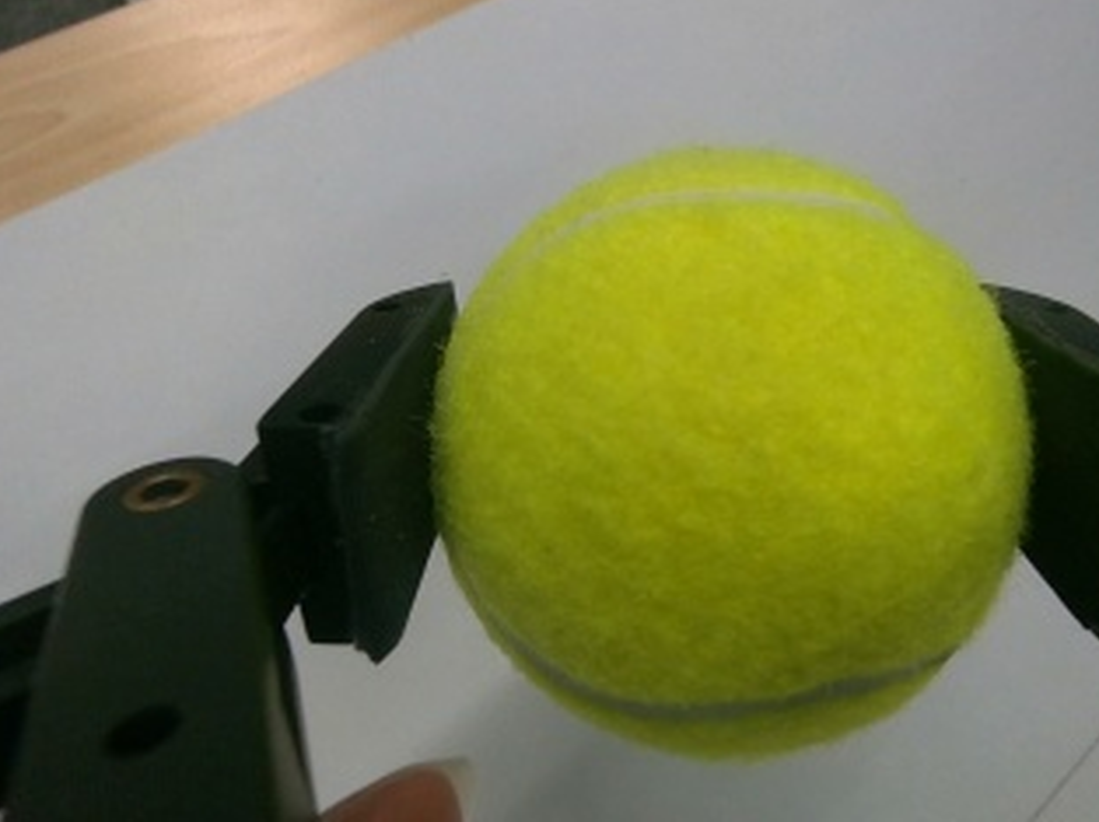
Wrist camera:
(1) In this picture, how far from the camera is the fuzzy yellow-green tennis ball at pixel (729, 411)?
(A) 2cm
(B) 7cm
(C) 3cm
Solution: B
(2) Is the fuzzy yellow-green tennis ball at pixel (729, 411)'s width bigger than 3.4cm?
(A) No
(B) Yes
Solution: B
